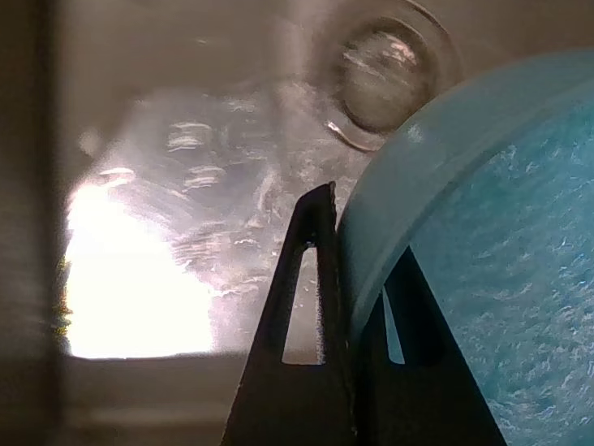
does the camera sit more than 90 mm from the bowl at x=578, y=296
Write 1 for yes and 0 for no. 1
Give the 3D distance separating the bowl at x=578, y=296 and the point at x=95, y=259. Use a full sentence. The vector from the bowl at x=578, y=296 to the point at x=95, y=259 has a length of 293 mm.
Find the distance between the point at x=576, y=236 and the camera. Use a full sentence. From the lens, the point at x=576, y=236 is about 138 mm away.
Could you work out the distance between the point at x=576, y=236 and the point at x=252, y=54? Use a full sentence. The distance from the point at x=576, y=236 to the point at x=252, y=54 is 262 mm.
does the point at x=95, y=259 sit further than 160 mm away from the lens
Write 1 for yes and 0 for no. 1
